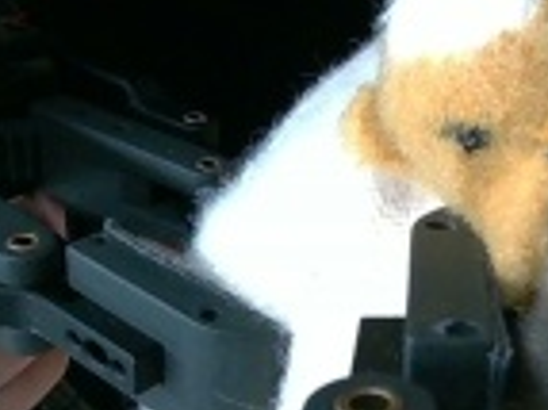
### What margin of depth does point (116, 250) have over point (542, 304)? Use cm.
I'd say 6 cm.

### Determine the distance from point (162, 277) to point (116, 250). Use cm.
Close to 1 cm.

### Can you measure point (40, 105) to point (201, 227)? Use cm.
Best guess: 6 cm.

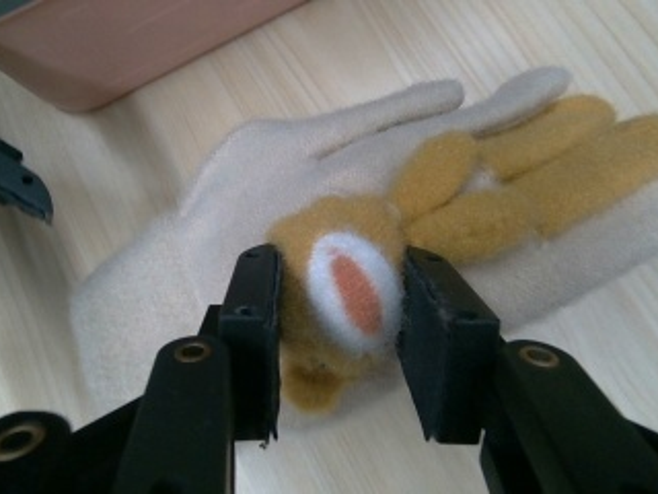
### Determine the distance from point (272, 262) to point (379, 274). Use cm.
Close to 2 cm.

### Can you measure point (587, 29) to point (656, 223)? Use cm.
Best guess: 16 cm.

